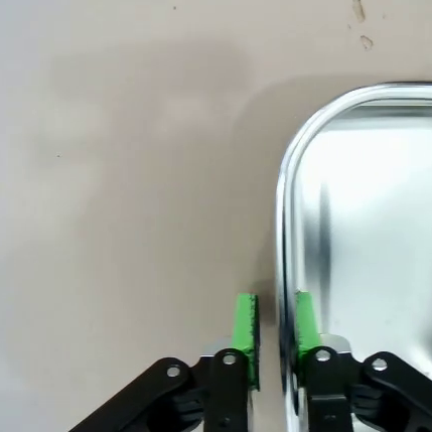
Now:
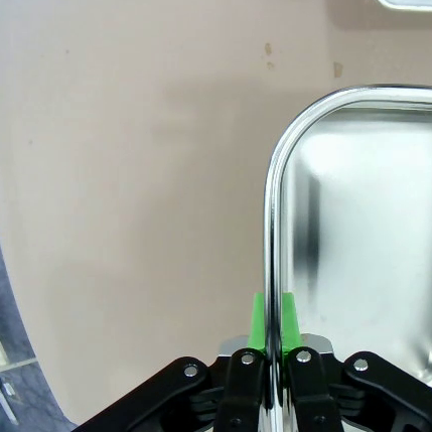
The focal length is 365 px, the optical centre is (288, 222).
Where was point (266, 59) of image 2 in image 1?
[363, 17]
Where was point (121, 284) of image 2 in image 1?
hidden
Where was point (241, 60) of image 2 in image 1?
[314, 17]
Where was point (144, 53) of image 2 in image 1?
[100, 13]
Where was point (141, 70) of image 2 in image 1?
[96, 50]
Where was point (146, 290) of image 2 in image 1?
hidden
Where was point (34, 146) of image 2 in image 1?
out of view
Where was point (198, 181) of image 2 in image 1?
[245, 263]
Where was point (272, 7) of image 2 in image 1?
out of view
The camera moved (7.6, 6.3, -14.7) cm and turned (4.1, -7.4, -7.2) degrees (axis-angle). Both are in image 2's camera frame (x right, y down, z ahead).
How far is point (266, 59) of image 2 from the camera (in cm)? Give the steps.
In image 1: (363, 17)
Lens distortion: too large to triangulate
Depth ≈ 27.9 cm
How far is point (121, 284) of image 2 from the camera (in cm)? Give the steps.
In image 1: hidden, so can't triangulate
Depth ≈ 33.3 cm
